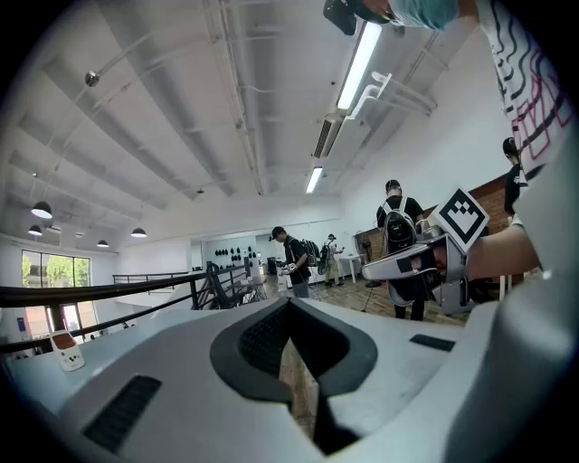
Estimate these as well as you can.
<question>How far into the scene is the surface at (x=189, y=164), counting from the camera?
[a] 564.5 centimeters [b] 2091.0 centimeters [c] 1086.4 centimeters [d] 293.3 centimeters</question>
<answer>d</answer>
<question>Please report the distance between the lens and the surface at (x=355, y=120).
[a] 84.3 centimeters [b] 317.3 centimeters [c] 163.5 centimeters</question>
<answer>c</answer>
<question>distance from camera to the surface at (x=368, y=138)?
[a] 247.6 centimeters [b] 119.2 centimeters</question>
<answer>a</answer>
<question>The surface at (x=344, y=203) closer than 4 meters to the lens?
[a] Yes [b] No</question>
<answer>b</answer>
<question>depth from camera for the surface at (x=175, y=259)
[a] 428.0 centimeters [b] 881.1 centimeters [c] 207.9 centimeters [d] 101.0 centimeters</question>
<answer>a</answer>
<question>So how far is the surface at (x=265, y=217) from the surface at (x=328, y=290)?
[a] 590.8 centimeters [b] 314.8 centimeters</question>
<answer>b</answer>
